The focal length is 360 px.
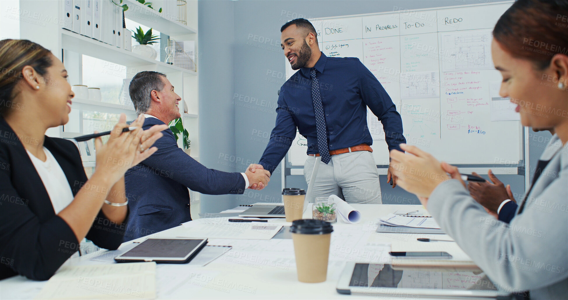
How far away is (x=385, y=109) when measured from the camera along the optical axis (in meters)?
2.24

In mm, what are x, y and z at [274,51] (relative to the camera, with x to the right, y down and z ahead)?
(-89, -967, 3598)

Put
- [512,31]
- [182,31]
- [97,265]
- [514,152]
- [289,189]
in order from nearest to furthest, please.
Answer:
[512,31] → [97,265] → [289,189] → [514,152] → [182,31]

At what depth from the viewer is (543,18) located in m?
0.57

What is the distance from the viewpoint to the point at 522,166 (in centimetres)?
282

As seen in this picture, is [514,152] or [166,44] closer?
[514,152]

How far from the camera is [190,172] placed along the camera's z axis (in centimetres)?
163

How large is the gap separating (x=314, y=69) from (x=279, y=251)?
160cm

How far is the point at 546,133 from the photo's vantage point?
298cm

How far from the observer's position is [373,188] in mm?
2156

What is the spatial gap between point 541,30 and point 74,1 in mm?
2393

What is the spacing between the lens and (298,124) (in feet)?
7.72

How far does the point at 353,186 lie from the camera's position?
6.97 ft

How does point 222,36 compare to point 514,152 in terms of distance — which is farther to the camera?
point 222,36

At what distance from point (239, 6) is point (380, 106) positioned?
2.18 meters

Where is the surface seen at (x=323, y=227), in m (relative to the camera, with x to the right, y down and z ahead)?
(0.07, 0.15, 0.69)

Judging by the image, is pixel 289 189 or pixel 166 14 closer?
pixel 289 189

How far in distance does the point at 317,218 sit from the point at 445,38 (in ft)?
7.55

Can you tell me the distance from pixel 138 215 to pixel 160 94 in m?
0.67

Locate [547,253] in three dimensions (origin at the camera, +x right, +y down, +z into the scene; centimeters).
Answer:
(37, 15, 52)

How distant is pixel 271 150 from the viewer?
7.41ft

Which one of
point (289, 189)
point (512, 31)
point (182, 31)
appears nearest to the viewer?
point (512, 31)

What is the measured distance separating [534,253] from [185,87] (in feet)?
10.8
